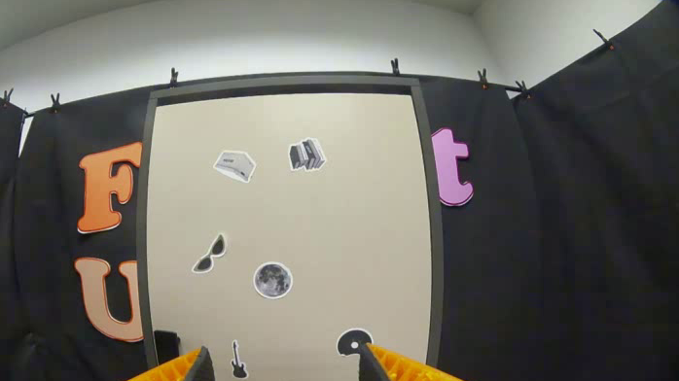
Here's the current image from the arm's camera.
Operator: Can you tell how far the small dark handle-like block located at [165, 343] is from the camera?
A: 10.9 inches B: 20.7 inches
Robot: A: 10.9 inches
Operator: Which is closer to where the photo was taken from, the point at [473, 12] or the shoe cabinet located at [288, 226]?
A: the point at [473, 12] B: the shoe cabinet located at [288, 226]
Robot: B: the shoe cabinet located at [288, 226]
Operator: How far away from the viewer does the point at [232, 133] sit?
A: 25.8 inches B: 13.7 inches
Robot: B: 13.7 inches
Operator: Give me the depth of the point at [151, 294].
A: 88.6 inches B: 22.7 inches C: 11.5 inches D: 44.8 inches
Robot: C: 11.5 inches
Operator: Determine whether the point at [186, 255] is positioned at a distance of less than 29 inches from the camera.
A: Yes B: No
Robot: A: Yes
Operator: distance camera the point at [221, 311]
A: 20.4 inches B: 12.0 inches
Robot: B: 12.0 inches
